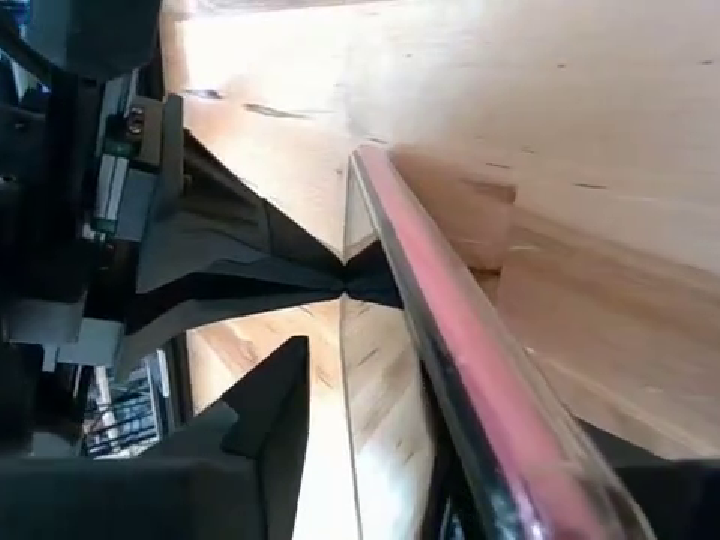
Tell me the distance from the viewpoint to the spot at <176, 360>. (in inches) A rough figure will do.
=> 17 in.
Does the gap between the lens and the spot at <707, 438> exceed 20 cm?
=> No.
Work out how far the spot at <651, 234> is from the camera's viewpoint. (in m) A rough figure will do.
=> 0.11 m.
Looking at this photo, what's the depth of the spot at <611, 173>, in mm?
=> 114 mm.
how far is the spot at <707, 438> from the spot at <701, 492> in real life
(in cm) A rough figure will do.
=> 9 cm.
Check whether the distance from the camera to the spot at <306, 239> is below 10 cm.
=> No.
